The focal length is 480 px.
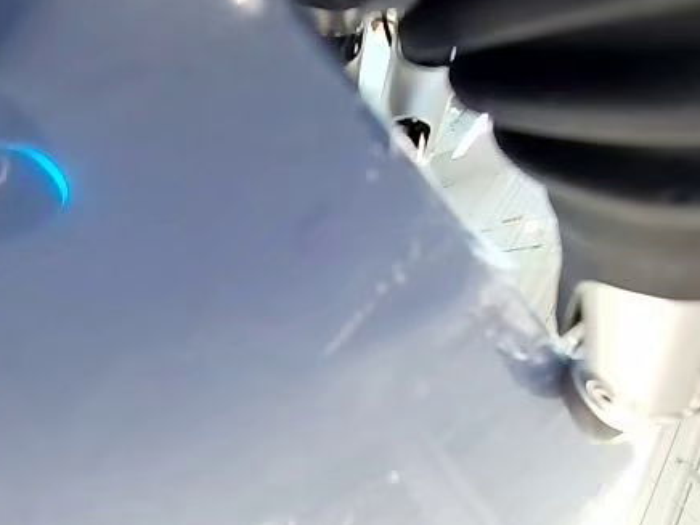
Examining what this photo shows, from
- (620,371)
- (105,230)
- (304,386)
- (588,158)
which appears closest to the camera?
(588,158)

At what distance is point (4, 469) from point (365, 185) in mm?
125

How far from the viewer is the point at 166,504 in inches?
5.21

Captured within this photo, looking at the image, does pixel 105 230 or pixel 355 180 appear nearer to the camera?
pixel 105 230

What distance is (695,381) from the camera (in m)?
0.089

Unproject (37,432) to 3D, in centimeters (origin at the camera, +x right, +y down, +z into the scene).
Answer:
(-8.1, 4.4, 12.1)

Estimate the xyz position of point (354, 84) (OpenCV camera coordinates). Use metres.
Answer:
(0.001, -0.054, 0.149)

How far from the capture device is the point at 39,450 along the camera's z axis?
12.1 centimetres

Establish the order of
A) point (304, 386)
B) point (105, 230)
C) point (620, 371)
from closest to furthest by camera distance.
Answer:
point (620, 371), point (105, 230), point (304, 386)

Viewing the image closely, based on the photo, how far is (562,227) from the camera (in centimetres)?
7.7

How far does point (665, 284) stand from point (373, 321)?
0.091 metres

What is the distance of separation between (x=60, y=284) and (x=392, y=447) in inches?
4.50

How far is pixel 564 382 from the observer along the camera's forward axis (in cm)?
11.1

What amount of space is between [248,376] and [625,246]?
10.3 centimetres

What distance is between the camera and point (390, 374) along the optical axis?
163 millimetres

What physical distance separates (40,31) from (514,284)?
6.79 inches

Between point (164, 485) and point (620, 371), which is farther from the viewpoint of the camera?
point (164, 485)

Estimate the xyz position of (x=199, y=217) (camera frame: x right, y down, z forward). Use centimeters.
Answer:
(-4.2, -1.3, 13.4)

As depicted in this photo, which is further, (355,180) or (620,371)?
(355,180)

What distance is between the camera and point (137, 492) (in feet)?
0.426

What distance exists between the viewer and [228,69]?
0.134 metres

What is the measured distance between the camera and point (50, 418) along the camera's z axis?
0.122 m

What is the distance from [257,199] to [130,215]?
3.5 centimetres
